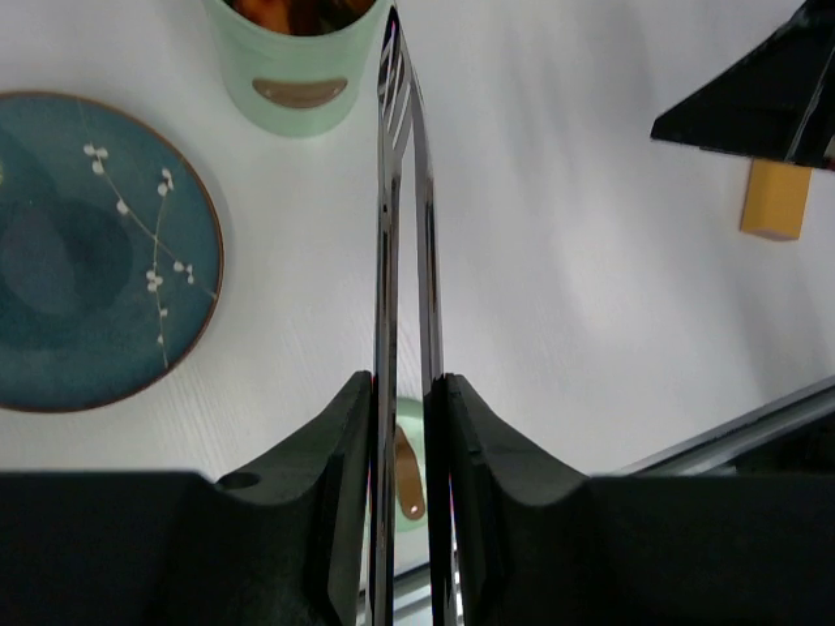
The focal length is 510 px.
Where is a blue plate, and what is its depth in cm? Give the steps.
Pixel: (111, 244)
Edge pixels: (111, 108), (111, 402)
Apparent size = 402 - 108 = 294 px
True size ~ 20.1 cm
Depth = focal length * true size / apparent size = 510 * 20.1 / 294 = 34.9 cm
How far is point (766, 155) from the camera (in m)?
0.258
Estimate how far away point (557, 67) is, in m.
0.449
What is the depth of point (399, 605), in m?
0.433
